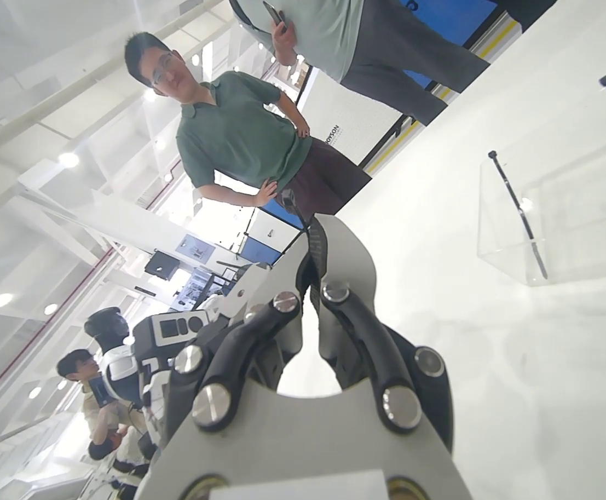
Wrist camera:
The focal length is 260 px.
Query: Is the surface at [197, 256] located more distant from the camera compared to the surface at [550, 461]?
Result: Yep
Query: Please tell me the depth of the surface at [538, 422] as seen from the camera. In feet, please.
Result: 0.4 ft
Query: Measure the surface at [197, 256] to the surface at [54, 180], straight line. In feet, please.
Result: 6.0 ft
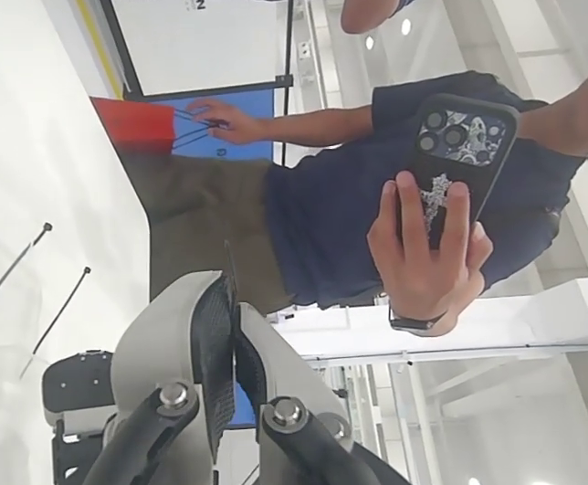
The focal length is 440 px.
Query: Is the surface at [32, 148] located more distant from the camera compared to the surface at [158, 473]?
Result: Yep
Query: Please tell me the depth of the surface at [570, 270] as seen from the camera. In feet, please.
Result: 10.4 ft
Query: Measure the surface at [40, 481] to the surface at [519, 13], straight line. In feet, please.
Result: 13.7 ft
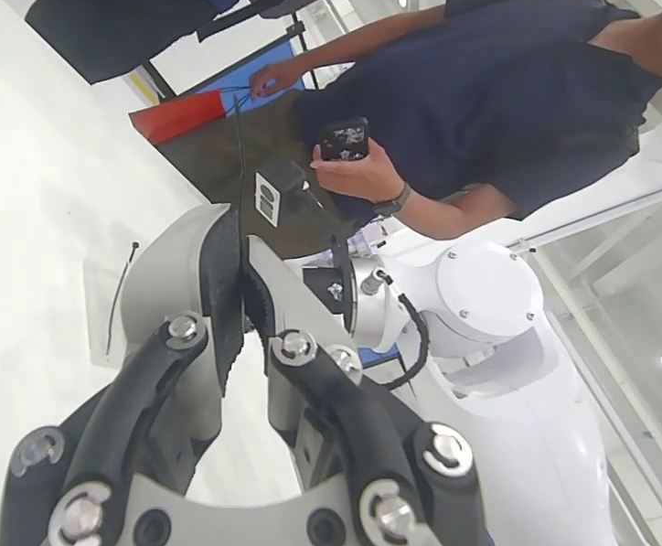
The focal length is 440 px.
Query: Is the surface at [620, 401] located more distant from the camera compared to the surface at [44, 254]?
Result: Yep
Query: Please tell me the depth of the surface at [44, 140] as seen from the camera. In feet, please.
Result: 1.1 ft
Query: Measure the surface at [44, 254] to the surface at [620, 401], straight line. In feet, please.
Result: 15.0 ft
